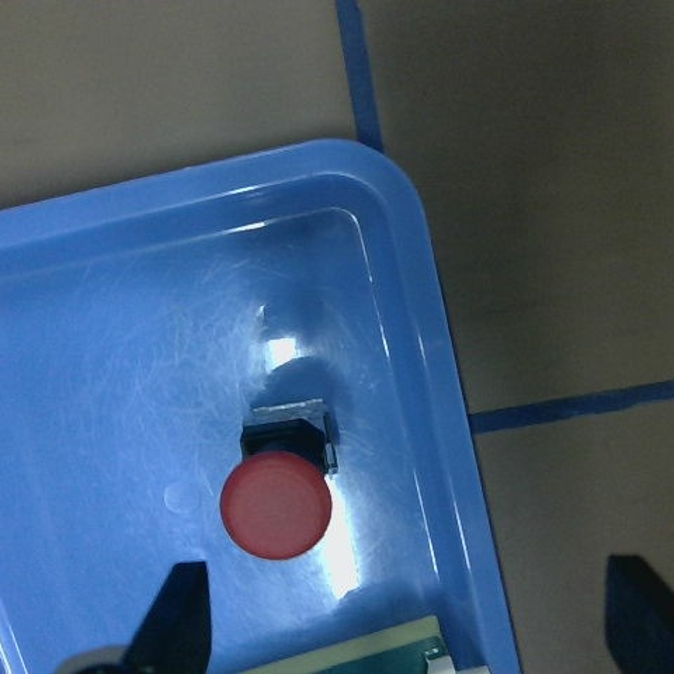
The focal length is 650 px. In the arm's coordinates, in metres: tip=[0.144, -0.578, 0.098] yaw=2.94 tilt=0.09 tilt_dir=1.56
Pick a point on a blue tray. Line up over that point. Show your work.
Blue tray: at (93, 337)
Going straight down, the gripper lands at: (377, 425)
Gap right in the picture ~ -0.114 m
Gap up in the picture ~ 0.039 m
Picture right, in the arm's axes = (cos(yaw), sin(yaw)) = (cos(2.94), sin(2.94)) = (-0.980, 0.200)
Picture up, in the arm's axes = (-sin(yaw), cos(yaw)) = (-0.200, -0.980)
Move = gap right * picture right + gap up * picture up = -0.114 * (-0.980, 0.200) + 0.039 * (-0.200, -0.980) = (0.104, -0.061) m
New position = tip + move = (0.144, -0.578) + (0.104, -0.061) = (0.248, -0.639) m
Distance to move = sqrt(0.104**2 + (-0.061)**2) = 0.121 m
Already lined up (within 0.02 m)? 0.121 >= 0.02, so no
